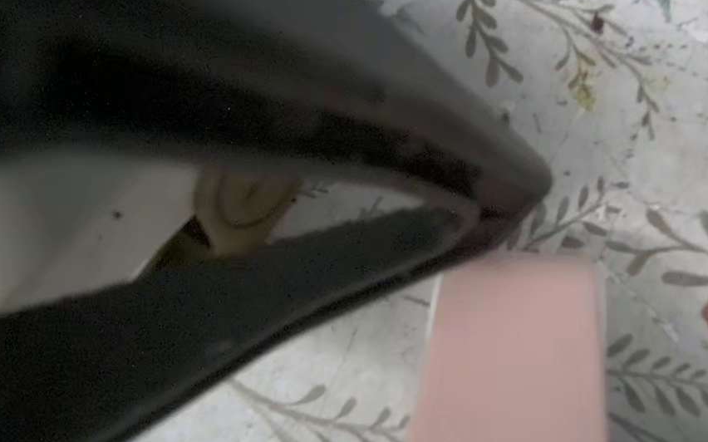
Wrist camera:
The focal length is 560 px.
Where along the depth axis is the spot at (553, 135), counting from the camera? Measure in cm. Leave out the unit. 11.4
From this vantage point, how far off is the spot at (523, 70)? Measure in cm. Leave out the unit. 12.0
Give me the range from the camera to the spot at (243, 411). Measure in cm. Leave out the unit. 11.4
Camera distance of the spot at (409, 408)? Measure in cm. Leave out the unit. 10.5
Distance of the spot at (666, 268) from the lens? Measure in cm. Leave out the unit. 9.9
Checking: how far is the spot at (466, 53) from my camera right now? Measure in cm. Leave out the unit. 12.6
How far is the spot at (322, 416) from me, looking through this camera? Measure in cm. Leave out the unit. 10.9
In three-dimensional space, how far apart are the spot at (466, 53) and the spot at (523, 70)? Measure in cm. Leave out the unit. 1.4
